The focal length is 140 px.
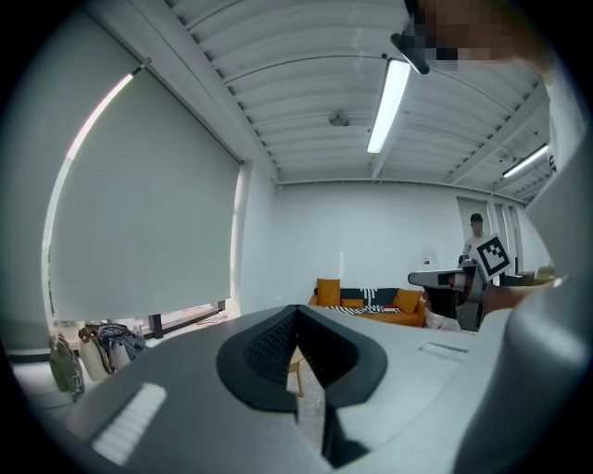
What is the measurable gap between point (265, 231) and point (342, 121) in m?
1.964

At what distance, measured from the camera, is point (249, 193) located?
1.902 m

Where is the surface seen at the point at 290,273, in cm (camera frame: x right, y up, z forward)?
(-11.4, -71.3, 259.8)

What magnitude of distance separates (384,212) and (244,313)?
9.741ft

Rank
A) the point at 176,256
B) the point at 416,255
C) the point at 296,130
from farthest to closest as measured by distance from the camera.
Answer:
the point at 416,255 > the point at 296,130 > the point at 176,256

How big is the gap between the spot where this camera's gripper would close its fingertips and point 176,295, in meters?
1.444

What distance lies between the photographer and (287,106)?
53.89 inches

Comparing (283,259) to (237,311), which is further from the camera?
(283,259)

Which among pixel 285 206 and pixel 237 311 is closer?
pixel 237 311

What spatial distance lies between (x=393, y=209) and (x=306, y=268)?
2.100 metres

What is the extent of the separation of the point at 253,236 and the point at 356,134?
217.2 centimetres

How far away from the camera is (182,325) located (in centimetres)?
104.6

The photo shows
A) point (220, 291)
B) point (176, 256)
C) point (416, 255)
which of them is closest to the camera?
point (176, 256)

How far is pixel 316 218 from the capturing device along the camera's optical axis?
2.711m

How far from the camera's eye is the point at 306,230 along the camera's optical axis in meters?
2.698

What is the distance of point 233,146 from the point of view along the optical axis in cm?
165.9

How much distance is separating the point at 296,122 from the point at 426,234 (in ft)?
10.157

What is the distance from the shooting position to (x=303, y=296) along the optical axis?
8.116 feet

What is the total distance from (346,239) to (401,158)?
1872 millimetres

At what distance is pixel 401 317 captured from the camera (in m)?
1.471

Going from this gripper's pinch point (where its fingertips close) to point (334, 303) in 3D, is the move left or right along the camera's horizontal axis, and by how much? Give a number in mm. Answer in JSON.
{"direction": "right", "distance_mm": 620}

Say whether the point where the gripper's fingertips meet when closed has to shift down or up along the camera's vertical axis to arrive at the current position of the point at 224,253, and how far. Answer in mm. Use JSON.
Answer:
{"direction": "down", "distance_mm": 160}

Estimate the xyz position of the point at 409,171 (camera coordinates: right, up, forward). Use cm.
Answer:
(235.8, 135.4, 231.4)

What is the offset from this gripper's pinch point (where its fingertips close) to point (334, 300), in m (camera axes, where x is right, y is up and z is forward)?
(0.608, -1.008, 2.031)

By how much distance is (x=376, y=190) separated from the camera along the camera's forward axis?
2.585 metres

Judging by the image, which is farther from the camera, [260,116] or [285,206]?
[285,206]

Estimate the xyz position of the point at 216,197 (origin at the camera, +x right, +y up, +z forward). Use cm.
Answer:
(-95.2, 45.8, 150.1)
